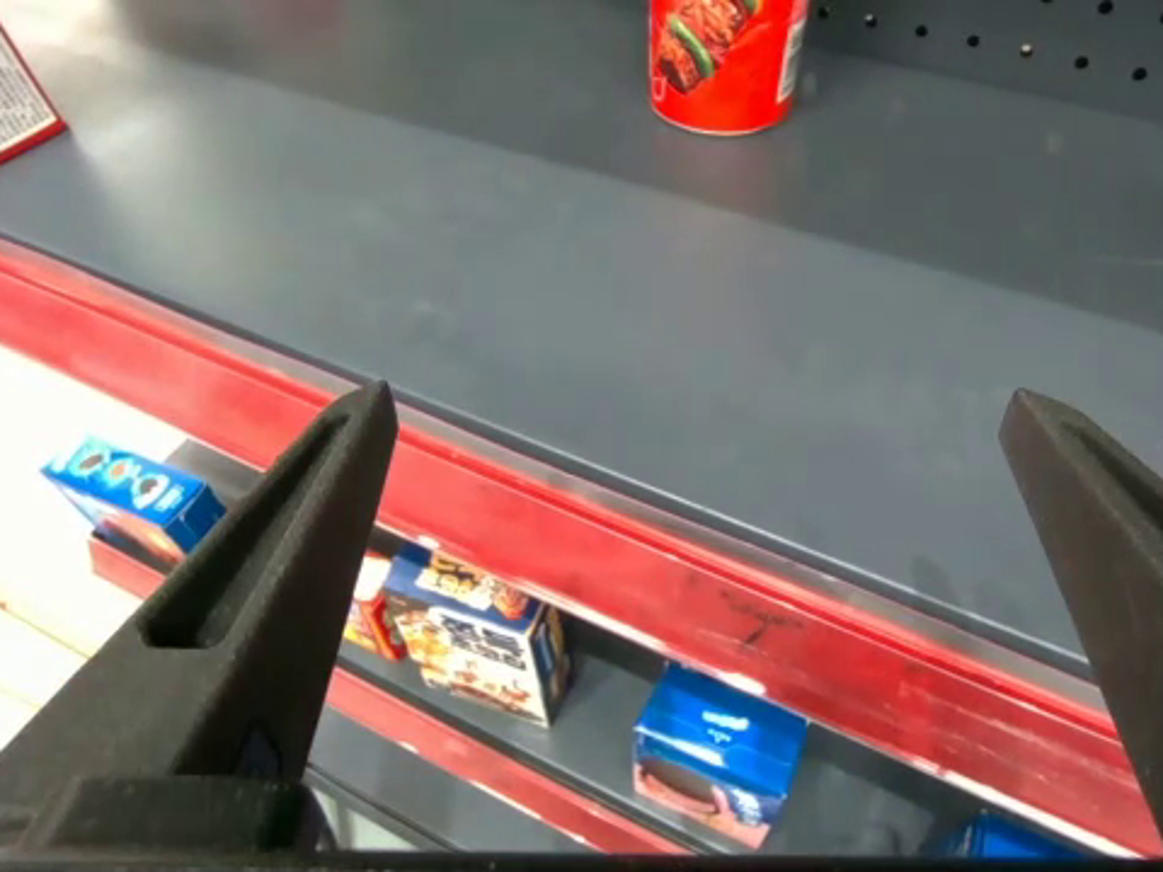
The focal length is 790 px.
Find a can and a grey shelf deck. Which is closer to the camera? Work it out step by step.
Can: at (725, 52), depth: about 34.4 cm
Grey shelf deck: at (745, 318), depth: about 30.7 cm
Comparison: 30.7 < 34.4
Answer: grey shelf deck
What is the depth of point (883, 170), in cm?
36.8
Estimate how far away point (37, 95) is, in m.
0.35
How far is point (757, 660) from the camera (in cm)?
26.3
